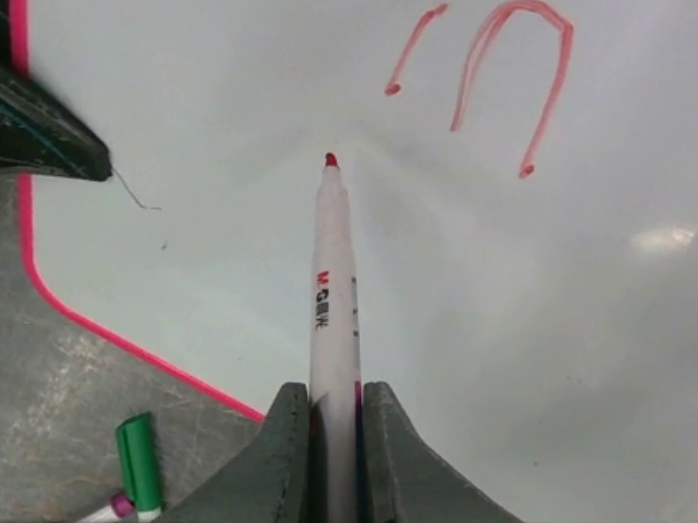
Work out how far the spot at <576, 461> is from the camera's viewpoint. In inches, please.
Maybe 9.4 inches.
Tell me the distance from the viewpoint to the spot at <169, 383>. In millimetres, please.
Its depth is about 313 millimetres.
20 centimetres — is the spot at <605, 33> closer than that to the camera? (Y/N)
Y.
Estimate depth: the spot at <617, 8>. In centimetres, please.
The spot at <617, 8> sits about 15.7 centimetres away.
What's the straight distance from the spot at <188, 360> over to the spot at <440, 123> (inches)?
I'd say 6.0 inches.
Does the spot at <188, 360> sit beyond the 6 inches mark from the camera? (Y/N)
Y.
